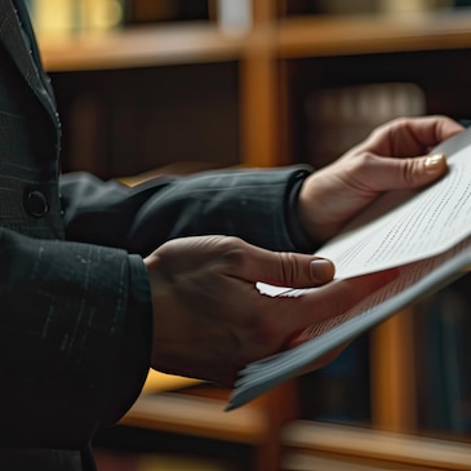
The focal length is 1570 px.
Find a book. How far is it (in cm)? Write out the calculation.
Location: (457, 364)
Edges: (452, 285), (460, 431)
Apparent size = √((460 - 452)² + (431 - 285)²) = 146 px
True size ≈ 19.8 cm
Distance from the camera = focal length × true size / apparent size = 1570 × 19.8 / 146 = 212.9 cm
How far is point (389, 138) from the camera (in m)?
1.312
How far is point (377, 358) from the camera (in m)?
2.155
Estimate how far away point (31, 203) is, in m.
1.125
